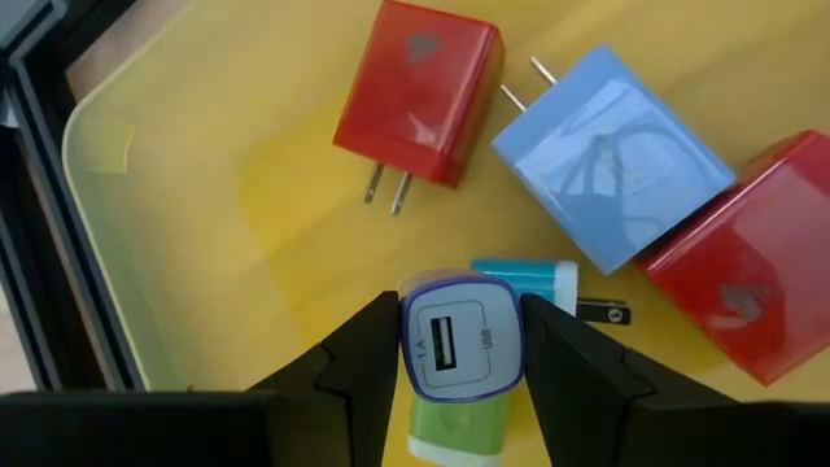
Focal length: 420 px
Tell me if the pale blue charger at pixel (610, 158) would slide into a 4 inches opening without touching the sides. Yes.
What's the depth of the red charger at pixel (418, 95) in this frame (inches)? Approx. 5.7 inches.
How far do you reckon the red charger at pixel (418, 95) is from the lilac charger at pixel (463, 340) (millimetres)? Approx. 88 millimetres.
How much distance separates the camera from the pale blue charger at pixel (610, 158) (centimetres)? Approx. 12.3 centimetres.
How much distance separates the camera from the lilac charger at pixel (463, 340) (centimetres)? Approx. 9.5 centimetres.
